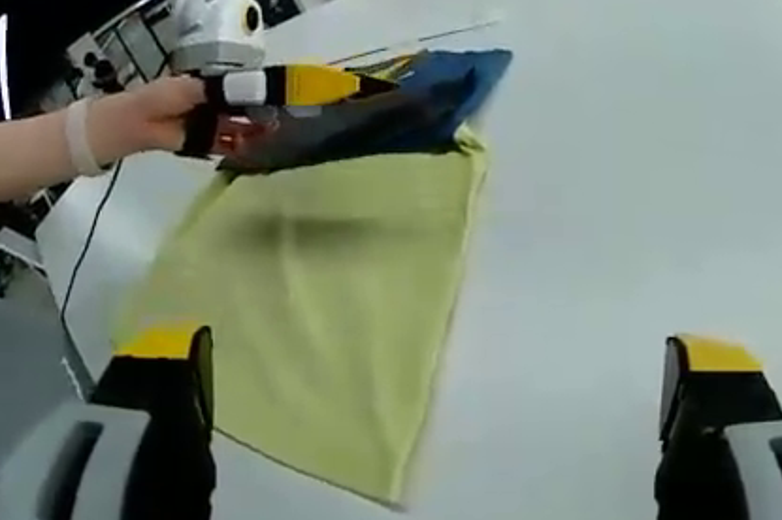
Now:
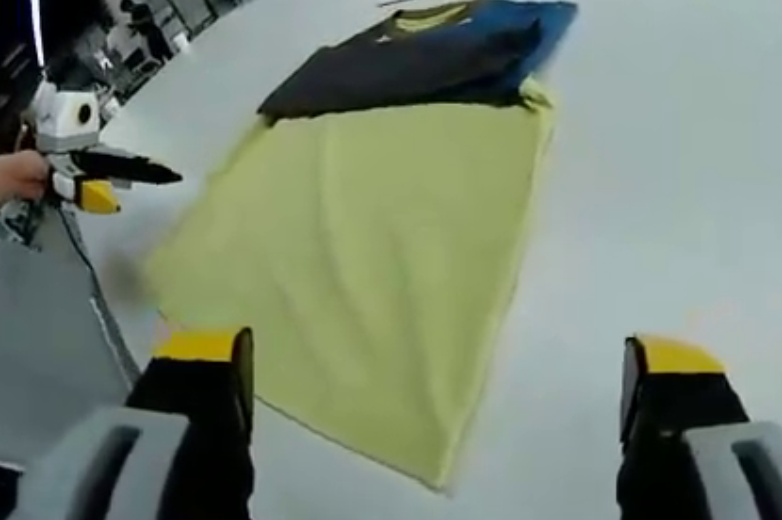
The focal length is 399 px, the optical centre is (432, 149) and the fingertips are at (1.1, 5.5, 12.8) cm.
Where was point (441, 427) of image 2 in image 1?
[390, 448]
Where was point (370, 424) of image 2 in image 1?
[321, 449]
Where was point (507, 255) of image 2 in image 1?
[444, 289]
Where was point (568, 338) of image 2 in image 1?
[508, 367]
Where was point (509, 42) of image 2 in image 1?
[446, 92]
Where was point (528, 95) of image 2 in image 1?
[462, 141]
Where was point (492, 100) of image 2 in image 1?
[430, 148]
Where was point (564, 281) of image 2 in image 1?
[498, 311]
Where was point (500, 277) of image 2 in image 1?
[438, 310]
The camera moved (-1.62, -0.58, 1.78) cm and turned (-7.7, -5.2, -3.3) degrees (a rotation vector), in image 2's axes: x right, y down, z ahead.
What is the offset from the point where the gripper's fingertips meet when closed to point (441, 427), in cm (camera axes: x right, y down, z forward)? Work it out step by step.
Same point in image 1: (390, 448)
Lens distortion: too large to triangulate
Estimated depth ≈ 13.7 cm
Right of the camera ≈ 0.4 cm
Down from the camera ≈ 11.6 cm
Offset = (right, down, depth) - fingertips = (0.4, 11.6, 13.7) - (1.1, 5.5, 12.8) = (-0.7, 6.1, 0.9) cm
Between the fingers? no
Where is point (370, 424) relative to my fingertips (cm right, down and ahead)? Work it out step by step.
Same point in image 1: (321, 449)
Lens distortion: too large to triangulate
Estimated depth ≈ 14.8 cm
Right of the camera ≈ -2.8 cm
Down from the camera ≈ 12.5 cm
Offset = (right, down, depth) - fingertips = (-2.8, 12.5, 14.8) - (1.1, 5.5, 12.8) = (-3.9, 7.0, 2.0) cm
Between the fingers? no
